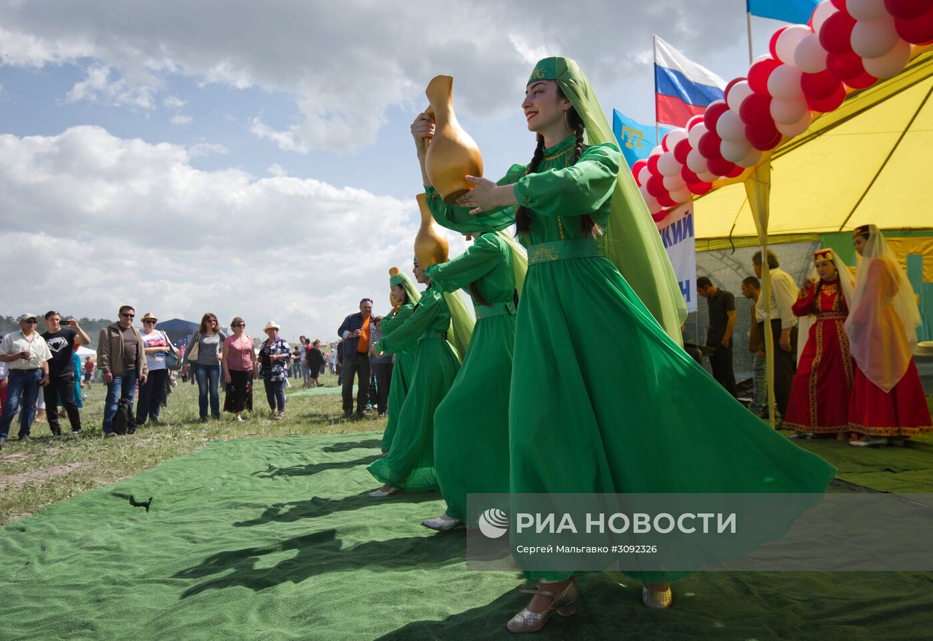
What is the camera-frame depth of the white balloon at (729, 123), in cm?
541.4
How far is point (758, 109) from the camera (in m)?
5.176
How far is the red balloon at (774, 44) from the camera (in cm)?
503.5
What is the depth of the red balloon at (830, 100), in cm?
484.0
